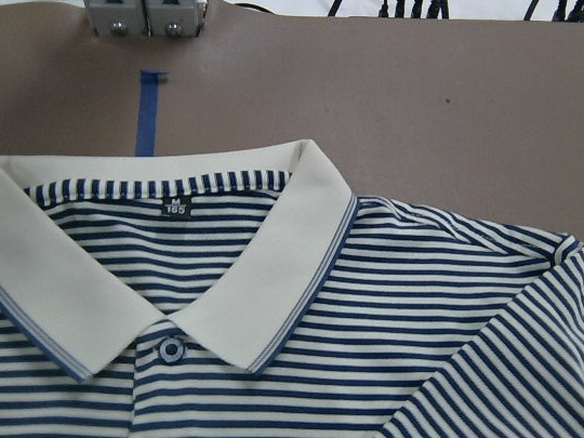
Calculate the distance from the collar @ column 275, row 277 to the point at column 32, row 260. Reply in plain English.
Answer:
The distance from the collar @ column 275, row 277 to the point at column 32, row 260 is 11.0 centimetres.
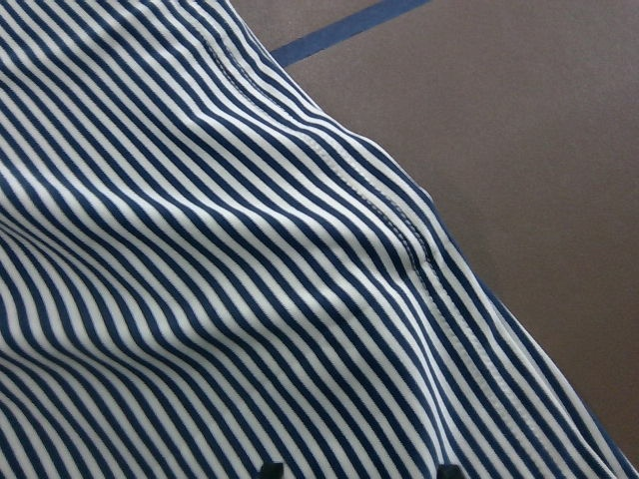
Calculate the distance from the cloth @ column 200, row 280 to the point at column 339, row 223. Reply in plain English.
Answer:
The distance from the cloth @ column 200, row 280 to the point at column 339, row 223 is 5.8 centimetres.
